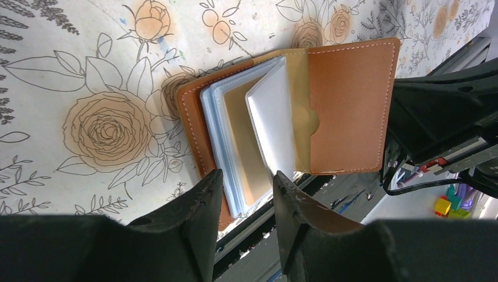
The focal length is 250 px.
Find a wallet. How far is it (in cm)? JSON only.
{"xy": [339, 74], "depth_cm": 16.6}
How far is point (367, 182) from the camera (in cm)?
32.6
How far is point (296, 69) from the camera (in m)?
0.170
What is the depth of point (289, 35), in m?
0.176
